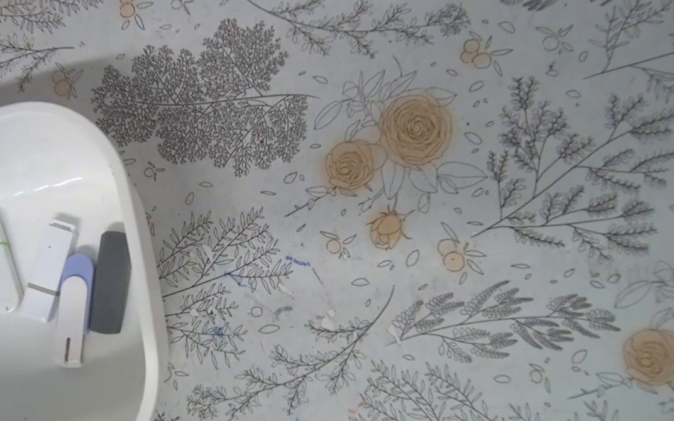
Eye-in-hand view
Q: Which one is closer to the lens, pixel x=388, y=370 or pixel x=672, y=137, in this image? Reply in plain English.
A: Pixel x=388, y=370 is closer.
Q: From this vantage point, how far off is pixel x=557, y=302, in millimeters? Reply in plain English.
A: I'd estimate 256 mm.
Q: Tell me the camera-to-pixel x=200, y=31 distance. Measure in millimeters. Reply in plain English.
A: Pixel x=200, y=31 sits about 256 mm away.
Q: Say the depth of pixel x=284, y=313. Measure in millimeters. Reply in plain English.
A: I'd say 234 mm.
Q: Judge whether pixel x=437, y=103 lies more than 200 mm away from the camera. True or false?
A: True
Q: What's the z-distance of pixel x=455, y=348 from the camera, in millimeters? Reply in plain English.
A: About 244 mm from the camera.
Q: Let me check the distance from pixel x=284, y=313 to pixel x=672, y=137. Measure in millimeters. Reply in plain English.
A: Around 222 mm, point to point.
